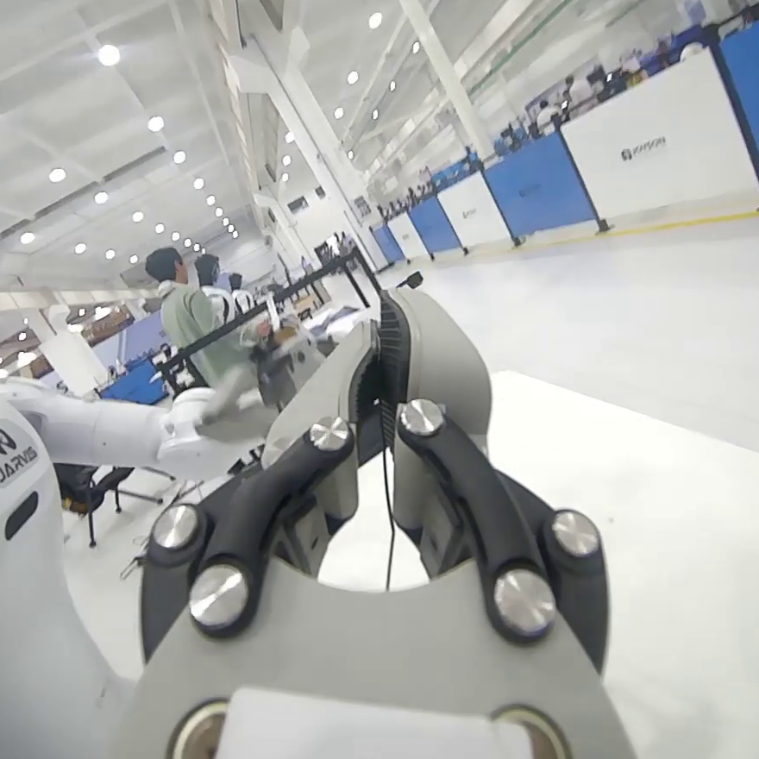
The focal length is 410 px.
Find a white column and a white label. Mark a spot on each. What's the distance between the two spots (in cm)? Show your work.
White column: at (72, 358), depth ≈ 599.6 cm
White label: at (279, 741), depth ≈ 4.4 cm
Difference across the image ≈ 446.8 cm
Depth difference = 599.6 - 4.4 = 595.2 cm
Distance = √(difference across the image² + depth difference²) = √(446.8² + 595.2²) = 744.2 cm
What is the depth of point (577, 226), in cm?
460.3
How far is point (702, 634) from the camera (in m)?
0.360
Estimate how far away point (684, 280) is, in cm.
243.0
